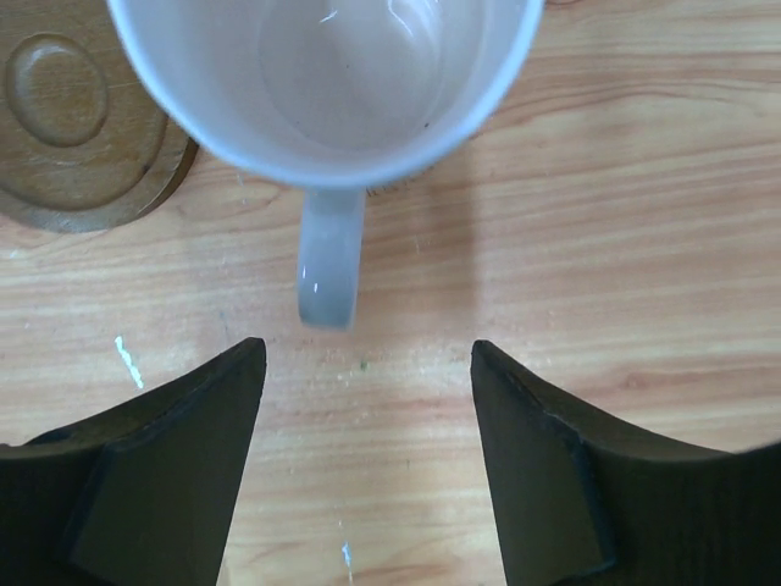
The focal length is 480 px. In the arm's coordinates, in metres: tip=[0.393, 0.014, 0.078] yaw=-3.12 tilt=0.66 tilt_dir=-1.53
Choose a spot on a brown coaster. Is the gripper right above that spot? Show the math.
Brown coaster: pixel (93, 155)
Spot straight below the gripper: (373, 306)
Offset right in the picture ≈ -0.110 m
Offset up in the picture ≈ 0.064 m
Picture right, in the arm's axes = (cos(yaw), sin(yaw)) = (cos(-3.12), sin(-3.12)) = (-1.000, -0.022)
Picture up, in the arm's axes = (-sin(yaw), cos(yaw)) = (0.022, -1.000)
Move = offset right × picture right + offset up × picture up = -0.110 × (-1.000, -0.022) + 0.064 × (0.022, -1.000) = (0.111, -0.062) m
Target = tip + move = (0.393, 0.014) + (0.111, -0.062) = (0.504, -0.048) m
Length of the move = √(0.111² + (-0.062)²) = 0.127 m
Lined up (within 0.02 m)? 0.127 ≥ 0.02, so no
